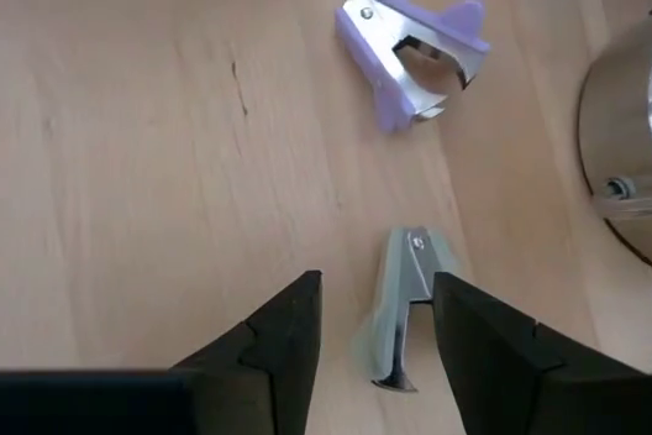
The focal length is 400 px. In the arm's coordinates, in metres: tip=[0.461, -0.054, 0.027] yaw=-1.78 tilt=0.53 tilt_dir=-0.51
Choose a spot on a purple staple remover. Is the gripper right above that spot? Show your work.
Purple staple remover: pixel (382, 25)
Where the gripper would land: (354, 286)
Error right in the image ≈ 0.007 m
Error up in the image ≈ 0.093 m
Image right, in the arm's axes = (cos(yaw), sin(yaw)) = (cos(-1.78), sin(-1.78)) = (-0.208, -0.978)
Image up, in the arm's axes = (-sin(yaw), cos(yaw)) = (0.978, -0.208)
Move = error right × image right + error up × image up = 0.007 × (-0.208, -0.978) + 0.093 × (0.978, -0.208) = (0.089, -0.026) m
Target = tip + move = (0.461, -0.054) + (0.089, -0.026) = (0.550, -0.080) m
Length of the move = √(0.089² + (-0.026)²) = 0.093 m
Lined up (within 0.02 m)? 0.093 ≥ 0.02, so no
